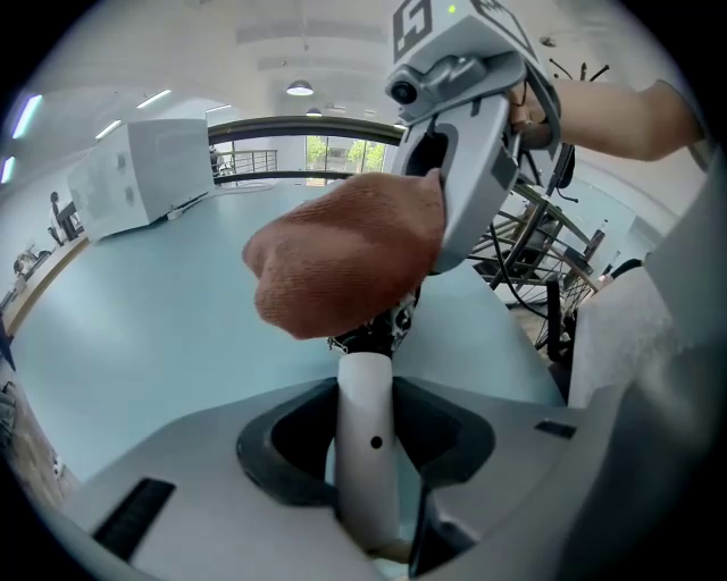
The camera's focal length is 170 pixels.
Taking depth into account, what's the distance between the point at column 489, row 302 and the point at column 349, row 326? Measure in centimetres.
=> That's roughly 20.3 cm.
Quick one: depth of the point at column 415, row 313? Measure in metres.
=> Depth: 0.167 m.
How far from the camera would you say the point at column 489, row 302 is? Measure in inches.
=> It's about 7.8 in away.
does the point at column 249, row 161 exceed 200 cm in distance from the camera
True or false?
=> True.
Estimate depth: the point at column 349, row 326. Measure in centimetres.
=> Maybe 9.9 cm.
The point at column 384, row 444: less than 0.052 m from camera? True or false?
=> False.
